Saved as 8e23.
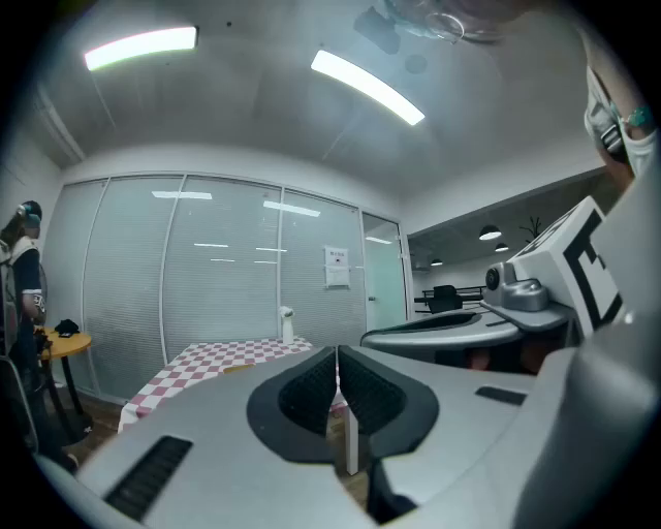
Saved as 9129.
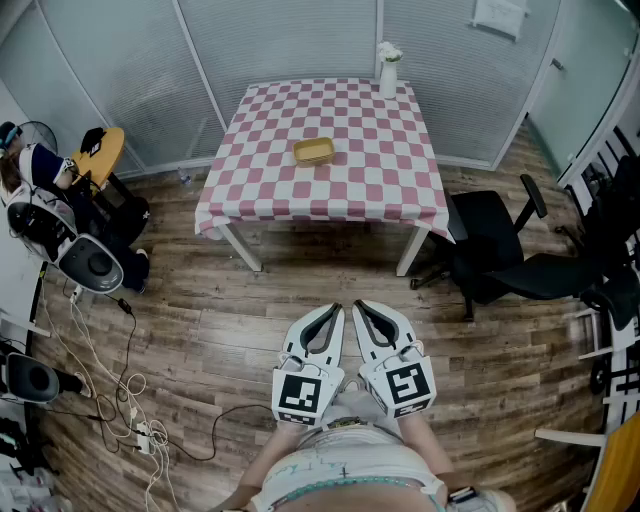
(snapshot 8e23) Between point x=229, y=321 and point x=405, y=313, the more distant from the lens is point x=405, y=313.
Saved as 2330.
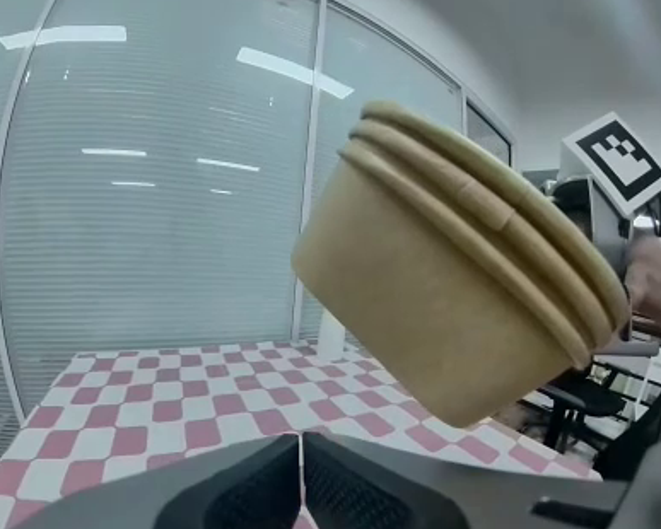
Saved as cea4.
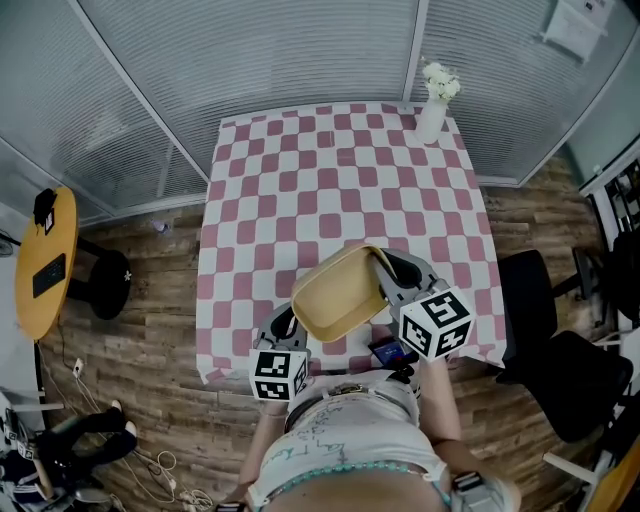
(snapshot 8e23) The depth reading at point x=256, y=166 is 5 ft.
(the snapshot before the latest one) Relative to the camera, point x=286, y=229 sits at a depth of 3 ft.
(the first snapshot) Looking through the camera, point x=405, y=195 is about 9 ft away.
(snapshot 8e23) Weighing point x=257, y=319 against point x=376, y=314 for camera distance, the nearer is point x=257, y=319.
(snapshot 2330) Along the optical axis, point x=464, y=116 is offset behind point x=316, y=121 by 2 ft.
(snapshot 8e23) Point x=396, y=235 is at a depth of 8 ft.
